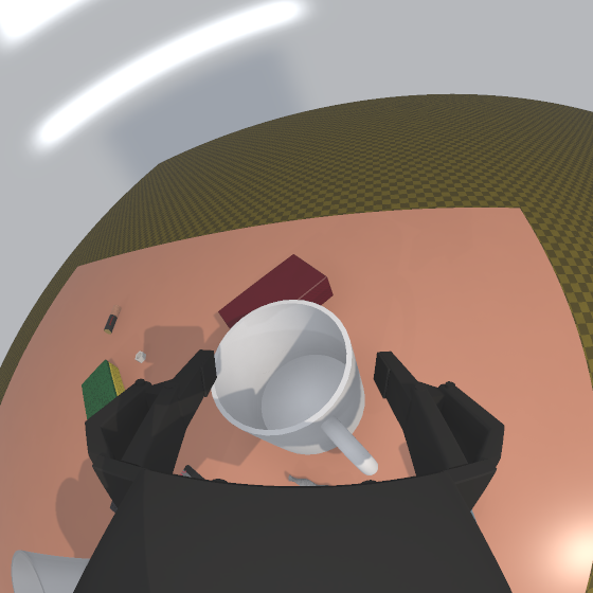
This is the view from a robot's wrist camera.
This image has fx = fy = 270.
[INFO] viewer distance to the battery at (112, 319): 36cm
[INFO] greater camera distance (the block at (280, 287), the mug at (292, 380)): the block
[INFO] camera depth of the nut at (140, 357): 29cm
[INFO] distance from camera to the point at (245, 176): 237cm
[INFO] farther from lens, the point at (53, 344) or the sponge at (102, 388): the point at (53, 344)
[INFO] the point at (529, 161) distance to camera: 133cm
[INFO] the point at (237, 453) camera distance: 20cm
[INFO] range to the point at (305, 192): 178cm
